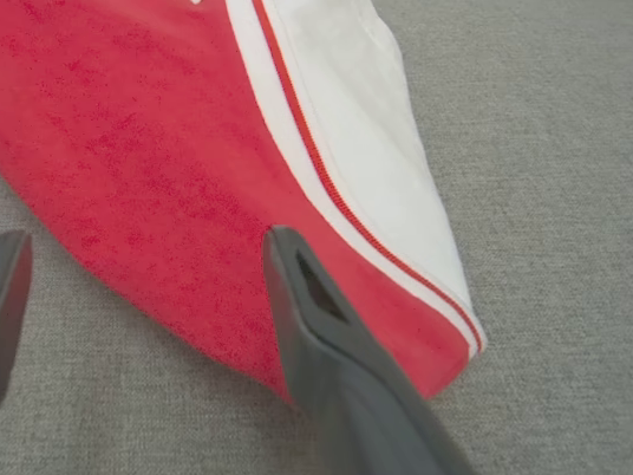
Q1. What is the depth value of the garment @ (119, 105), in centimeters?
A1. Approx. 18.4 cm

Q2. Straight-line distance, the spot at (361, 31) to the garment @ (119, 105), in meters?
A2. Approx. 0.106 m

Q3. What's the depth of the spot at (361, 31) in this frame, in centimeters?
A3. Approx. 23.9 cm

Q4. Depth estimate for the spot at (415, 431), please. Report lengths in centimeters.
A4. Approx. 7.4 cm

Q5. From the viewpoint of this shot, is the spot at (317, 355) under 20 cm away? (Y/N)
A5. Y

